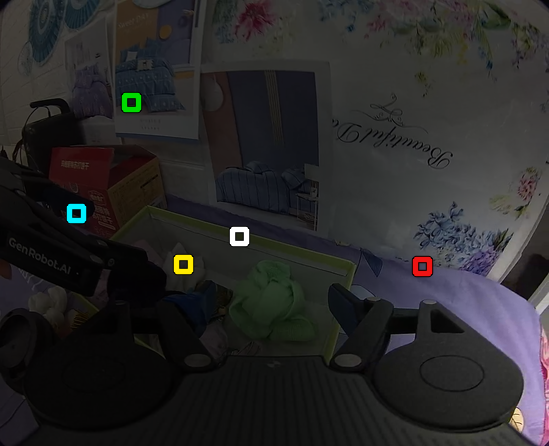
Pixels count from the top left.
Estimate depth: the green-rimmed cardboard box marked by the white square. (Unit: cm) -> 28.2
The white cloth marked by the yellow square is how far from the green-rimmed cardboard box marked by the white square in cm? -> 8.6
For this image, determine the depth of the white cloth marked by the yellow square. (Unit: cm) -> 30.3
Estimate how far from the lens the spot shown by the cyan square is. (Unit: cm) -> 18.3
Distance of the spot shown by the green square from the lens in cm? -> 34.2
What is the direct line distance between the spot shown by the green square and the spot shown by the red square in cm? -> 51.8
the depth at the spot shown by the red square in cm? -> 31.1
